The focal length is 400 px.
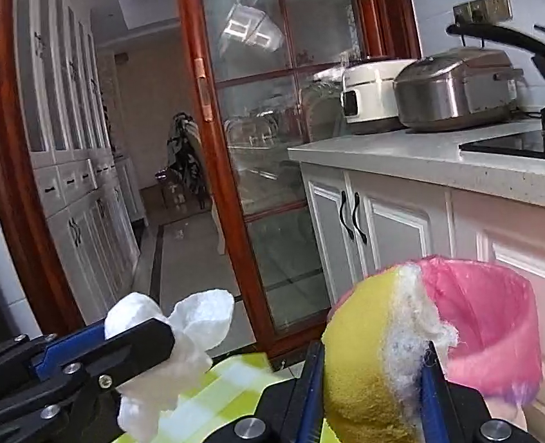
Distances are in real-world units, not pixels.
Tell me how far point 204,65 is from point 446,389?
137.1cm

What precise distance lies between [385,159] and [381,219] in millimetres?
183

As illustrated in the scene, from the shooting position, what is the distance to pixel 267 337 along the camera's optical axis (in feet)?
5.071

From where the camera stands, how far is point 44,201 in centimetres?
147.2

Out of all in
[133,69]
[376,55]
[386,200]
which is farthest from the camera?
[133,69]

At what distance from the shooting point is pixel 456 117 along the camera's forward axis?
86.8 centimetres

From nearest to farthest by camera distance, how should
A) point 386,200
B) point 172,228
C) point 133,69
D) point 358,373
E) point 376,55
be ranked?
point 358,373
point 386,200
point 376,55
point 172,228
point 133,69

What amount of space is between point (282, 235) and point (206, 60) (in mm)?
716

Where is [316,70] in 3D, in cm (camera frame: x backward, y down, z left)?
(-145.8, -58.4, -14.6)

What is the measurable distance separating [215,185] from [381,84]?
0.653 metres

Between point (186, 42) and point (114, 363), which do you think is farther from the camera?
point (186, 42)

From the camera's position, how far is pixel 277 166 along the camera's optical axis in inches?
58.80

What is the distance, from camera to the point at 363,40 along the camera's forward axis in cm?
143.9

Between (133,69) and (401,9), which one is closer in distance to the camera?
(401,9)

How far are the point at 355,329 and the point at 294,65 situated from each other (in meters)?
1.458

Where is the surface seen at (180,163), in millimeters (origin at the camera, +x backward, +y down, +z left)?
(-2691, -397, 646)

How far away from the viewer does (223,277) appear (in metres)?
2.659

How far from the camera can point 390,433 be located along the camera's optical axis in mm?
101

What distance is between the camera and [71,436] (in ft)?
0.333

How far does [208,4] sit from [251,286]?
1.063 meters

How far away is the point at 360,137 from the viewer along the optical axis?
1.147 metres

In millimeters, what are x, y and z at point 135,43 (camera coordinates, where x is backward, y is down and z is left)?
(-4725, -2343, 1935)

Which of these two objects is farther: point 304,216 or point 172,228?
point 172,228
